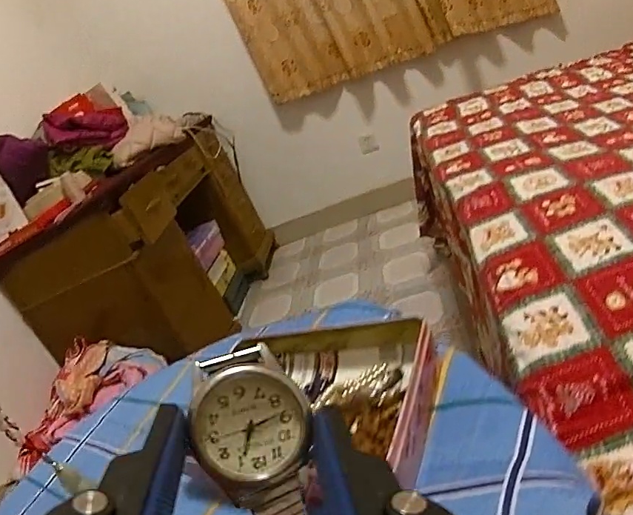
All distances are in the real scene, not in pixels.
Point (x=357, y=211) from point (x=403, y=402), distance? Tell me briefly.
Straight-line distance, point (x=357, y=211) to point (x=403, y=402): 2.10 m.
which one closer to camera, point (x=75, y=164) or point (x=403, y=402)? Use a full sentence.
Of point (x=75, y=164) and point (x=403, y=402), the shallower in depth is point (x=403, y=402).
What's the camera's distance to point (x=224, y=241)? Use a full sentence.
The camera depth at point (x=224, y=241) is 2.07 m.
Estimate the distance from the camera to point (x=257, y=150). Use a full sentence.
Looking through the camera, point (x=257, y=150) is about 2.25 m away.
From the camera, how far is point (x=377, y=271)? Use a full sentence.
In this image, the depth of point (x=377, y=271) is roughly 1.81 m.
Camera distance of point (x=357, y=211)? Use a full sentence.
The distance between the lens and point (x=357, y=211) is 2.35 m.
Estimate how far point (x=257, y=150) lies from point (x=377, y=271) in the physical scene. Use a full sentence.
The distance separating point (x=377, y=271) and point (x=257, y=150) is roughly 0.92 m.
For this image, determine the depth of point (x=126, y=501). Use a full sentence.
From where the picture was taken, point (x=126, y=501) is about 0.07 m away.
